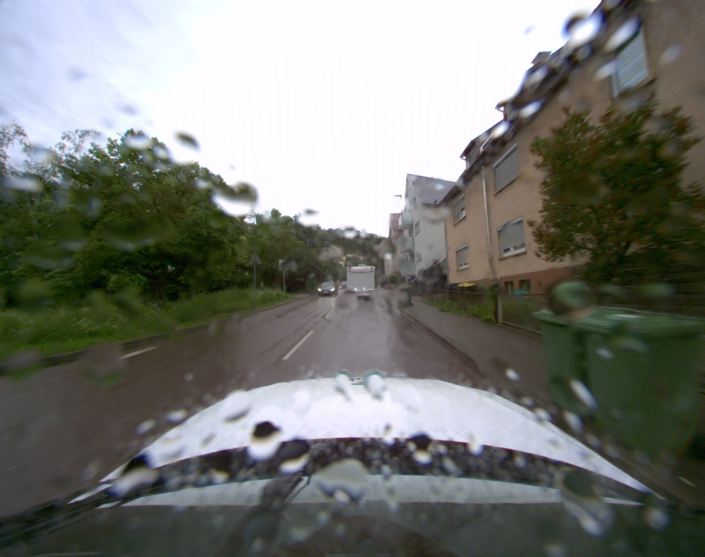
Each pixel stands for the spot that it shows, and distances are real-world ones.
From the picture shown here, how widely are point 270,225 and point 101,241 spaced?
27.8 m

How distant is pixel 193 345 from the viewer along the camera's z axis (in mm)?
6405

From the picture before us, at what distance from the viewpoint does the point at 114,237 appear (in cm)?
820

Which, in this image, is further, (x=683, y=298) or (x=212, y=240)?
(x=212, y=240)

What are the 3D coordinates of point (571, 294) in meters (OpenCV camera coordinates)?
(6.11, 0.49, 7.51)

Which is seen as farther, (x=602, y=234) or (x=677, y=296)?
(x=677, y=296)

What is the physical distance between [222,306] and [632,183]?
12826mm

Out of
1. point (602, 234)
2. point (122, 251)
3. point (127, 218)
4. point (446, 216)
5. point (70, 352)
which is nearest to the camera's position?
point (602, 234)

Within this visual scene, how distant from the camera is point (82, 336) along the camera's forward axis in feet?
21.6

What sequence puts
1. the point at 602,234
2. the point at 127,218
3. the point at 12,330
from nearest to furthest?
the point at 602,234 < the point at 12,330 < the point at 127,218

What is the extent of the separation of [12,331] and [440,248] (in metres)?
24.2

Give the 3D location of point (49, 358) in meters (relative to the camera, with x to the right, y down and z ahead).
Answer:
(-6.19, 1.61, 5.30)

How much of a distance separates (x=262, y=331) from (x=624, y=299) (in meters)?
9.32

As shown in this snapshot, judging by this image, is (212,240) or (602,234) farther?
(212,240)

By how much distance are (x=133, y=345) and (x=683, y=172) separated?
12.2 m

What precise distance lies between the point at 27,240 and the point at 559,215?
32845 mm

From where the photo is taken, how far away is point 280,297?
18.6 meters

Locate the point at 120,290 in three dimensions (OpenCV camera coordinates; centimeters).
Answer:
(-1503, 81, 1672)

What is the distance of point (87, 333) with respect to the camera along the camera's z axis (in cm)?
672

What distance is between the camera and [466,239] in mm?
14762

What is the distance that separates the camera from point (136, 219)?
8.44 meters

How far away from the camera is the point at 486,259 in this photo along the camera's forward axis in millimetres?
12551

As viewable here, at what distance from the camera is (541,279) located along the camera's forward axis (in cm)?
880
